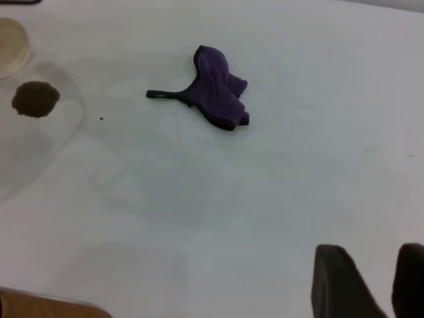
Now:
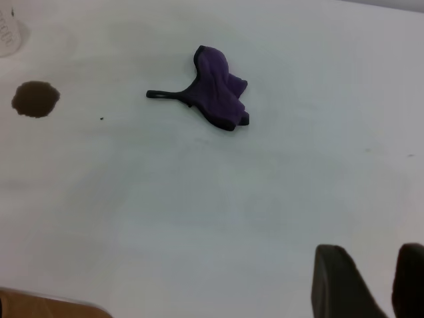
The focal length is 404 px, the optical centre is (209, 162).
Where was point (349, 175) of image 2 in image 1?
[349, 175]
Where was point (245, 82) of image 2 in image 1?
[245, 82]
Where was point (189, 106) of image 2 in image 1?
[189, 106]
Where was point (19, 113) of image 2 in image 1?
[19, 113]
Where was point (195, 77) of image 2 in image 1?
[195, 76]
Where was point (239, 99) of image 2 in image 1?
[239, 99]
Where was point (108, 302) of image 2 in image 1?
[108, 302]
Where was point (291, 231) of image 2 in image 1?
[291, 231]
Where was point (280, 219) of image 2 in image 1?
[280, 219]
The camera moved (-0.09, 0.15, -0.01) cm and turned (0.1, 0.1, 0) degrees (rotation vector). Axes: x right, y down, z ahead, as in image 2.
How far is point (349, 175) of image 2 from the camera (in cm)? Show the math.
In image 1: (349, 175)
Lens distortion: small
Without the rotation = (349, 175) rotated by (-0.1, -0.1, 0) degrees = (348, 176)
Shift in x = 348 - 349 = -1 px, too small to triangulate
Depth ≈ 54.6 cm
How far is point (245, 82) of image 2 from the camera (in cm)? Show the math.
In image 1: (245, 82)
Lens distortion: small
Without the rotation = (245, 82) rotated by (-0.1, -0.1, 0) degrees = (244, 83)
Shift in x = 244 - 245 = -1 px, too small to triangulate
Depth ≈ 61.1 cm
